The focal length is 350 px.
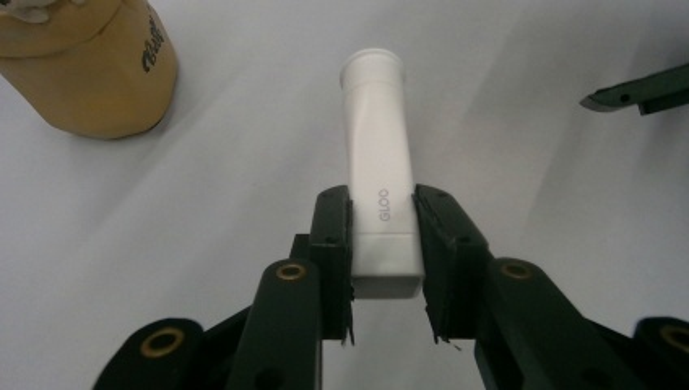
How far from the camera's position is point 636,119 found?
20.3 cm

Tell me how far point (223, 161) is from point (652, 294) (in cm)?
22.4

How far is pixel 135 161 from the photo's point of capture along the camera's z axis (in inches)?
7.71

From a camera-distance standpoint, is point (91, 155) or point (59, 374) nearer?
point (59, 374)

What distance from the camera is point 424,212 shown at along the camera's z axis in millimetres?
86

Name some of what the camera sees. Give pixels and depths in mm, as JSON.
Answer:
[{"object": "white plastic squeeze tube", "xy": [377, 187], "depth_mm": 90}]

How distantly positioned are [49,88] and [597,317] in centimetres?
27.5

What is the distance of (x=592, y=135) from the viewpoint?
0.20 metres

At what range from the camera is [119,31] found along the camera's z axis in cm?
16.2

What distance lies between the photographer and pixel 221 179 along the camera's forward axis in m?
0.19

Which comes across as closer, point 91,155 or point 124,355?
point 124,355

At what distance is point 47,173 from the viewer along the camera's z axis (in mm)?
194

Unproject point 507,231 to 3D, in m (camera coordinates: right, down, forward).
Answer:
(0.082, 0.018, 0.177)

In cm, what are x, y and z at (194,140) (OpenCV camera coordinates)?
(-8.6, -3.1, 20.1)

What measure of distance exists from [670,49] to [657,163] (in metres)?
0.09

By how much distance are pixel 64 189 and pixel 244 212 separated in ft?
0.33

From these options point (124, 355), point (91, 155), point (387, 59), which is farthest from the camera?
point (91, 155)

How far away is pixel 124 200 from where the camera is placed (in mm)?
186
